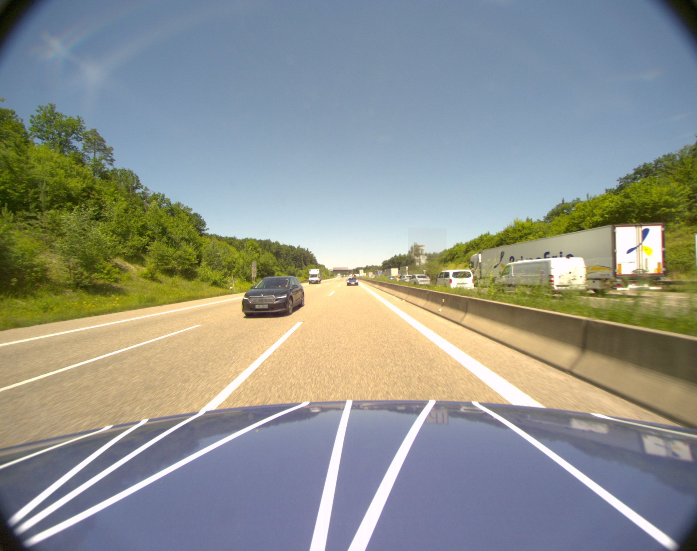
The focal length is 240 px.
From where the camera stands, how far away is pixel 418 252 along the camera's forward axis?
46.0 ft

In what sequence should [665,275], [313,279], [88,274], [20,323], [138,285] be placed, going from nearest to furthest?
[20,323] < [665,275] < [88,274] < [138,285] < [313,279]

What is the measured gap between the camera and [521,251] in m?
20.5

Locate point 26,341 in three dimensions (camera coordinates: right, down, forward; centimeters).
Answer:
(-977, 191, 739)

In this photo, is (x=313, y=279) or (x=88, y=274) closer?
(x=88, y=274)

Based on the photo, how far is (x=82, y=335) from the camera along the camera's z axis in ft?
26.2

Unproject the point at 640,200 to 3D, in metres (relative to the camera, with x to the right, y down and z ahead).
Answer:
(31.50, -8.45, 26.55)

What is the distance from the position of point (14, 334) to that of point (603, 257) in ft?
87.9

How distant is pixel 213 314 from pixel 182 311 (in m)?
3.12

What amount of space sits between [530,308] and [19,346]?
44.7 feet

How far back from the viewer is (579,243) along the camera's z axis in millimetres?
15245

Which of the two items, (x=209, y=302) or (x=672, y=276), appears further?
(x=209, y=302)

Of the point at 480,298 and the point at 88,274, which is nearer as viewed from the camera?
the point at 480,298

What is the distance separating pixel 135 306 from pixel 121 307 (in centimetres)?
74

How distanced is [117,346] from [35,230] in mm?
19158

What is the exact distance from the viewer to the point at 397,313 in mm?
10431

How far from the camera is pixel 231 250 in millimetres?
40253

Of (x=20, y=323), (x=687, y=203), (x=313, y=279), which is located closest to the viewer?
(x=20, y=323)

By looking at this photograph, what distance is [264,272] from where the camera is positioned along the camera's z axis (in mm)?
47895

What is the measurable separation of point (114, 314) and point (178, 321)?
19.6 ft

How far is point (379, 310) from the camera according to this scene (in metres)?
11.5

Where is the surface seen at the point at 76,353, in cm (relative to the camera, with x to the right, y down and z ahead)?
(-671, 183, 600)

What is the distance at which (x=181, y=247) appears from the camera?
26807 millimetres
